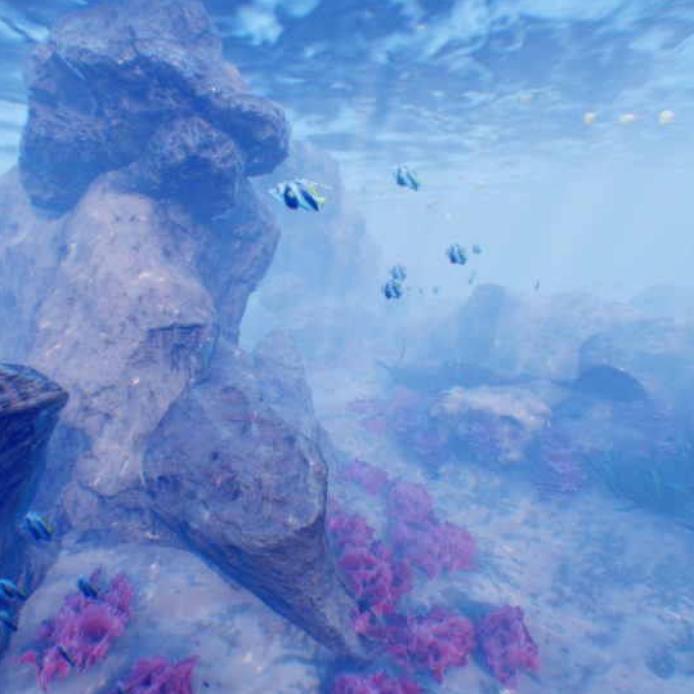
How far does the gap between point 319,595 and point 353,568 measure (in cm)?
124

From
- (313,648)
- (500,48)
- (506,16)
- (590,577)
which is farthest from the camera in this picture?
(500,48)

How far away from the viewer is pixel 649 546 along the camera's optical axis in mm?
10336

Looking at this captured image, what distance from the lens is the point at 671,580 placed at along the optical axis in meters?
9.38

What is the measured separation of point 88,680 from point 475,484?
11.6 metres

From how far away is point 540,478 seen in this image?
1306 cm

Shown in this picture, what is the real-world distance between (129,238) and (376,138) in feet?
59.5

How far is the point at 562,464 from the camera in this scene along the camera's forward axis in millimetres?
12459

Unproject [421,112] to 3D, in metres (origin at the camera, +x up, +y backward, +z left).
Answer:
(11.45, -19.73, -3.59)

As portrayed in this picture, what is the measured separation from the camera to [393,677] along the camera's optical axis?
248 inches

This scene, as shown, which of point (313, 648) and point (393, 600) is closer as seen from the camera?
point (313, 648)

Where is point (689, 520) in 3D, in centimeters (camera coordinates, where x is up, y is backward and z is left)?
(-415, -1067, -823)

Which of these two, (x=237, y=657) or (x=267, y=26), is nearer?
(x=237, y=657)

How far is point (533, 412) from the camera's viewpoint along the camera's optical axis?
15276 millimetres

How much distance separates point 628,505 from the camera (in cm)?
1153

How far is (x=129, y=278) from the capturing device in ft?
30.0

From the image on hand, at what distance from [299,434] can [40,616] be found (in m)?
4.78

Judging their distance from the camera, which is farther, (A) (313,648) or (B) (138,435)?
(B) (138,435)

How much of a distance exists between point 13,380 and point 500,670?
28.1ft

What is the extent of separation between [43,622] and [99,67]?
10.2m

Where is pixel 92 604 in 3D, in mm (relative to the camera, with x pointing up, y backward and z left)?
(-3598, -5776, 3593)

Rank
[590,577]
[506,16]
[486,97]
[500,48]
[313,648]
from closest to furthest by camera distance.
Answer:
[313,648]
[590,577]
[506,16]
[500,48]
[486,97]

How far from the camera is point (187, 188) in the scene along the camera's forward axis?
33.8 ft
